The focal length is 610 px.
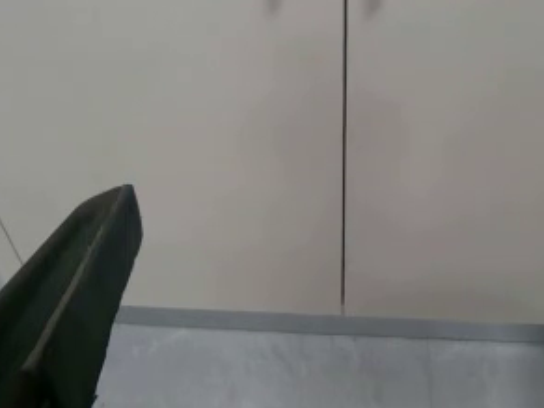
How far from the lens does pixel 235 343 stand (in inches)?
34.78

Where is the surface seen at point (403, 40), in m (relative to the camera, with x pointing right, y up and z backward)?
(0.112, 0.139, -0.516)

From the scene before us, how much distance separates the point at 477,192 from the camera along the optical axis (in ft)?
2.030

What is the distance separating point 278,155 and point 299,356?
0.365 meters

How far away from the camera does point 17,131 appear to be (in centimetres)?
63.1

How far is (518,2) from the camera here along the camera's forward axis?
48.0cm

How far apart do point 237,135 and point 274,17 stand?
130 millimetres

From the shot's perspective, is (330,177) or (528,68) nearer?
(528,68)

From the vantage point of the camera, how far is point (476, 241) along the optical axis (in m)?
0.668

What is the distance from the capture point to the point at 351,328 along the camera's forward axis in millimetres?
872

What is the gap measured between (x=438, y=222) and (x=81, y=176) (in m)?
0.387

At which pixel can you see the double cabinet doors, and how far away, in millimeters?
[345,75], 548 millimeters

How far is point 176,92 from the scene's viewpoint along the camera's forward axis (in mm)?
578

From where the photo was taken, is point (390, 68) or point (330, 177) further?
point (330, 177)

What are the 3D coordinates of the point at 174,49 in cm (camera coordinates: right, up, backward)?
(-8.5, 13.5, -54.8)

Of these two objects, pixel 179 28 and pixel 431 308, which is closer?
pixel 179 28

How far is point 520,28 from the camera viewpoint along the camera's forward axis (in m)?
0.494

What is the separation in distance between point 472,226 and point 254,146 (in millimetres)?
254
